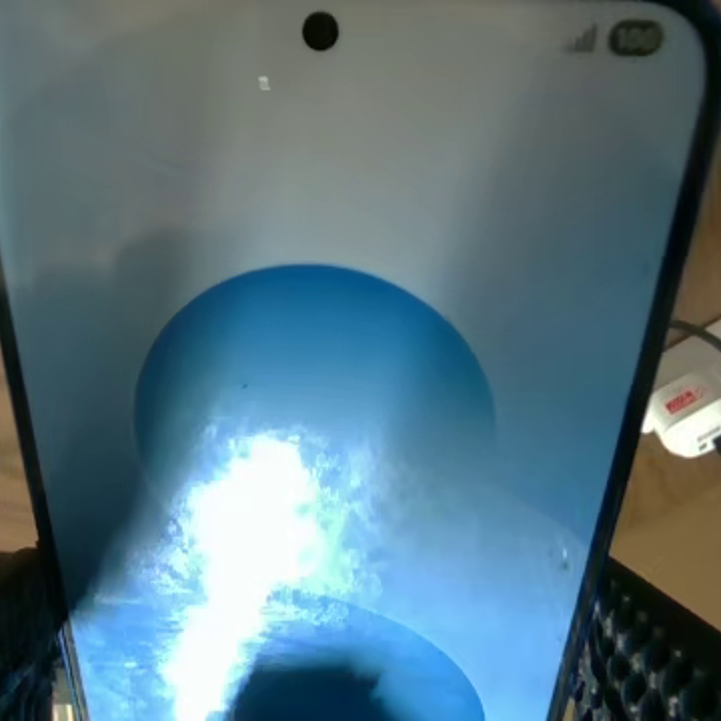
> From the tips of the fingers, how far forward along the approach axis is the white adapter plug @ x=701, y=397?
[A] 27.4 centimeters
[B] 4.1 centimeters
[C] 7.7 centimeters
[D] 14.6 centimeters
[A] 27.4 centimeters
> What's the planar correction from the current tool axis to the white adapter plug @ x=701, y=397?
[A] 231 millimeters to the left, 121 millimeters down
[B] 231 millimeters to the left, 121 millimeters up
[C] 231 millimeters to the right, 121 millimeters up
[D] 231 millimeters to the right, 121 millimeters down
[D] 231 millimeters to the right, 121 millimeters down
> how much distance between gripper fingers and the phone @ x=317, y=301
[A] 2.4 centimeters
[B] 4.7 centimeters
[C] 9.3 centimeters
[B] 4.7 centimeters
